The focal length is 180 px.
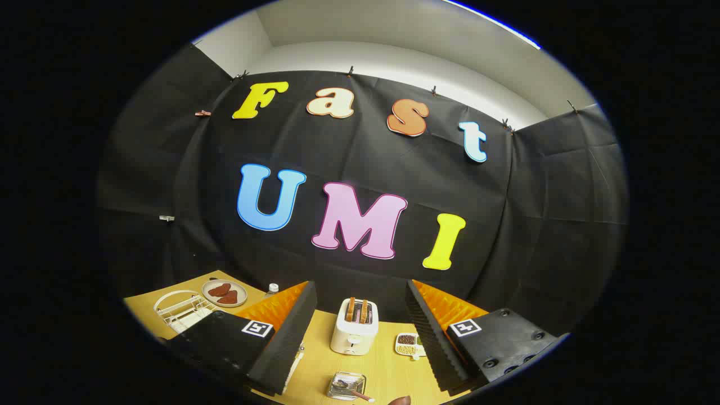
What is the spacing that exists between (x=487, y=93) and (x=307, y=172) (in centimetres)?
135.3

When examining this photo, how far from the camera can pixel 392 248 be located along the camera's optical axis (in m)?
0.747

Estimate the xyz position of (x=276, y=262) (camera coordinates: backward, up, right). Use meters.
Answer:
(-0.693, -0.260, -0.375)

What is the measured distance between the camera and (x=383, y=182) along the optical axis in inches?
29.71

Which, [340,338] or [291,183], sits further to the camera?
[291,183]

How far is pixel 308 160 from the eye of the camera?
0.720 m

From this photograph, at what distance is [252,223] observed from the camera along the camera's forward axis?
2.263ft

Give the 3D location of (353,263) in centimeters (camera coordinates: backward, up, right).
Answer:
(-72.4, -25.2, -4.6)

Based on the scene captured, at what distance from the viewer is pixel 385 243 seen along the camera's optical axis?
0.743 meters

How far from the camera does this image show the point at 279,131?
2.311 ft

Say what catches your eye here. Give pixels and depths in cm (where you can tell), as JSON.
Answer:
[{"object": "white wire dish rack", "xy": [181, 309]}, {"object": "clear basket", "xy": [346, 385]}, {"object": "white toaster", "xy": [353, 328], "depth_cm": 38.7}, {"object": "small divided dish", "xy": [408, 345], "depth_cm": 45.9}]

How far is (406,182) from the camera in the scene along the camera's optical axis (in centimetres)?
76.7

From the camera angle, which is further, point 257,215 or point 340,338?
point 257,215

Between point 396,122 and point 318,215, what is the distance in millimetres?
595

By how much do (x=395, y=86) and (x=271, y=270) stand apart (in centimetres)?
119.3

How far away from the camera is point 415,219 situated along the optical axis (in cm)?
76.5

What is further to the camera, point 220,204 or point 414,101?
point 414,101

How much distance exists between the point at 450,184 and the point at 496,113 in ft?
2.556
